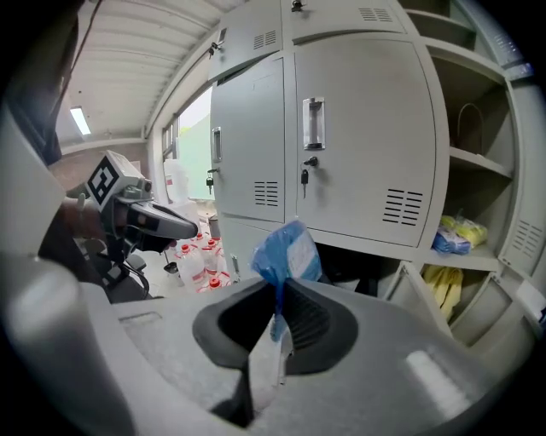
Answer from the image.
Out of the point at x=351, y=194 and the point at x=185, y=151, the one further from the camera is the point at x=185, y=151.
From where the picture was taken, the point at x=297, y=100 is about 21.6 centimetres away.
Of the two, the point at x=363, y=156 and the point at x=309, y=249, the one nearest the camera is the point at x=309, y=249.
The actual distance between the point at x=297, y=100 and the point at x=351, y=194 is close to 22.7 centimetres.
Taking depth into account, the point at x=185, y=151 and the point at x=309, y=162 are 278.2 centimetres apart.
